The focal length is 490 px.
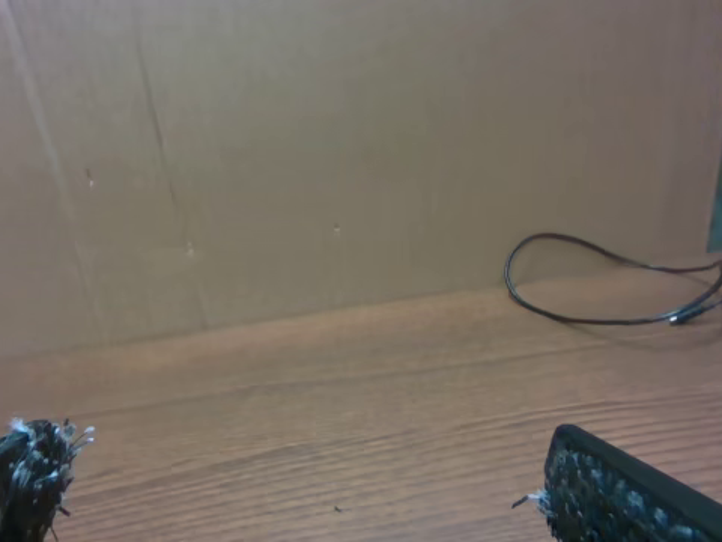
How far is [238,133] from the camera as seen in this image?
0.570m

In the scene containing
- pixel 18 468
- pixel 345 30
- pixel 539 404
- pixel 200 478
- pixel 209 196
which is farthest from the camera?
pixel 209 196

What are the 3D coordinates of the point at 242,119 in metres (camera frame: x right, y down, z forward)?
(-0.140, -0.179, 0.565)

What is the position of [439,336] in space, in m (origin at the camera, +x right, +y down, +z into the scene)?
(0.087, 0.074, 0.563)

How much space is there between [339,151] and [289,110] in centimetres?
7.5

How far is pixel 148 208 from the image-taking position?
590 millimetres

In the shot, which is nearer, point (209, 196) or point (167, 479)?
point (167, 479)

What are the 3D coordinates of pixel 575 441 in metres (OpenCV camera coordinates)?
(0.038, 0.030, 0.091)

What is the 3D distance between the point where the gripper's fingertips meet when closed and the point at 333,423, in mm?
363

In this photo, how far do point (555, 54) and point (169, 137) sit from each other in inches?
17.99

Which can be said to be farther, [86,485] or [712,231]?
[712,231]

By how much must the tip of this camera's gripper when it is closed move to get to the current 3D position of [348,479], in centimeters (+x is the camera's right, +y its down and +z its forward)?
(-0.1, 12.6, 28.3)

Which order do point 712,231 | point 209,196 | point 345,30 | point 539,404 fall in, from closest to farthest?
point 539,404 → point 345,30 → point 209,196 → point 712,231

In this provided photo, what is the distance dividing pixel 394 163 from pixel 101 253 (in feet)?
1.290

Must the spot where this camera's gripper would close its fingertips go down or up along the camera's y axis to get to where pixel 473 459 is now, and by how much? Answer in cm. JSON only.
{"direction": "down", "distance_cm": 11.1}

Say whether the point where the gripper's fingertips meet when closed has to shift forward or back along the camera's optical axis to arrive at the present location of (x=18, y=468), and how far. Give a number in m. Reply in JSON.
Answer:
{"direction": "back", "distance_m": 0.022}

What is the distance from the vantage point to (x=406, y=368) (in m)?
0.512

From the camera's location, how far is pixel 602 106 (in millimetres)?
600

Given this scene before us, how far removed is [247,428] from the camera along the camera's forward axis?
0.447m

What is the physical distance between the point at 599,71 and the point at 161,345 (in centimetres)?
62.7

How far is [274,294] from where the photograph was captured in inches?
25.43

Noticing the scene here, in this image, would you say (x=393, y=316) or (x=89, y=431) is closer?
(x=89, y=431)

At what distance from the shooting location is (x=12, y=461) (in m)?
0.072

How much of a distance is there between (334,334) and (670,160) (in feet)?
1.515

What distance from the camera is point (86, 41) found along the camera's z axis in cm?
51.7

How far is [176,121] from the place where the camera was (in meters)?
0.558

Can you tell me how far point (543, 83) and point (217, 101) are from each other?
0.379m
